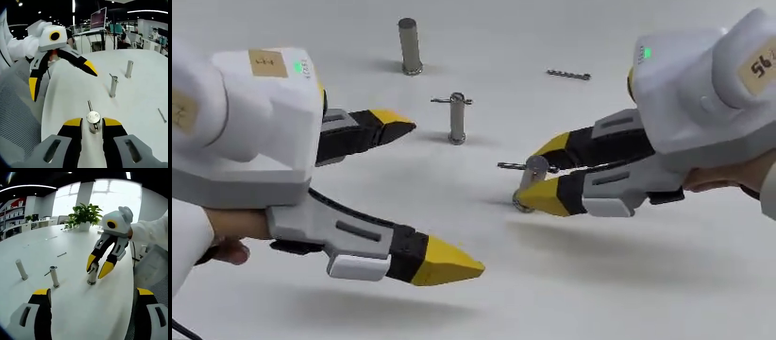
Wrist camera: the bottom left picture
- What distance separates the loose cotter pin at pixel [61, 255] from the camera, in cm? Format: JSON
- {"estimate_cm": 32.8}
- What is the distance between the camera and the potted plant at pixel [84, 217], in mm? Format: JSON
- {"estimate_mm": 766}
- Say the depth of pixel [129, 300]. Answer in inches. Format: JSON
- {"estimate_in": 6.0}
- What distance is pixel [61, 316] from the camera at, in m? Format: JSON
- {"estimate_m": 0.113}
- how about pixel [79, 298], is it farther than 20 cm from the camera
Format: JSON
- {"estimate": false}
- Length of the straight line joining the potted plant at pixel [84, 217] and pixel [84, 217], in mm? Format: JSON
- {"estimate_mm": 11}
